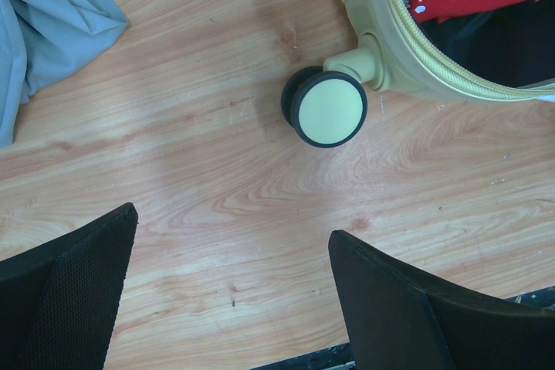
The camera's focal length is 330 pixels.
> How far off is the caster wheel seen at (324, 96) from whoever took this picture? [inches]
9.1in.
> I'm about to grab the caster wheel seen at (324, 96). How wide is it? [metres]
0.068m.
